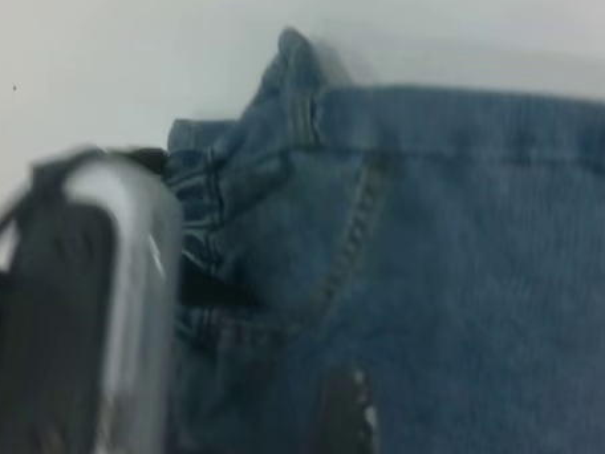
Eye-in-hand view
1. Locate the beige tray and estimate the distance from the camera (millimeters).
I can't tell, because I don't see any beige tray.
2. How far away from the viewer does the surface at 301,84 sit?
356 millimeters
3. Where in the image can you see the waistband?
201,199
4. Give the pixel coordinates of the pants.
499,280
